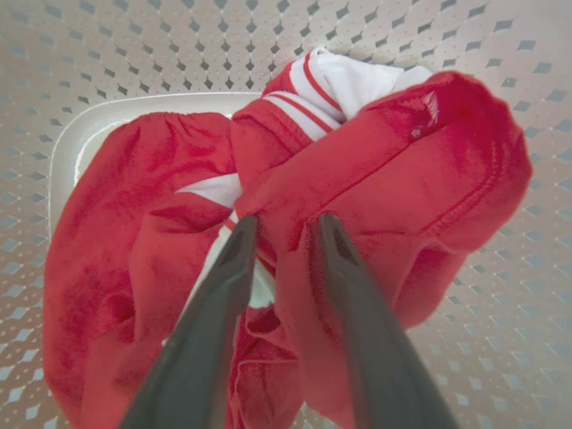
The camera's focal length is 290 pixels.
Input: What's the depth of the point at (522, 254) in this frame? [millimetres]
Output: 153 millimetres
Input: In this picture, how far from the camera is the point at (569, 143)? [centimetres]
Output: 12.2 centimetres
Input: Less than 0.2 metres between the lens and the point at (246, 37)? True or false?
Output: true
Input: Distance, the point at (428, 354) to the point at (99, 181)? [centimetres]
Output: 24.7 centimetres
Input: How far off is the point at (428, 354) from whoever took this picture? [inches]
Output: 8.0 inches
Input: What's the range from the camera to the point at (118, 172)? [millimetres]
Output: 186 millimetres
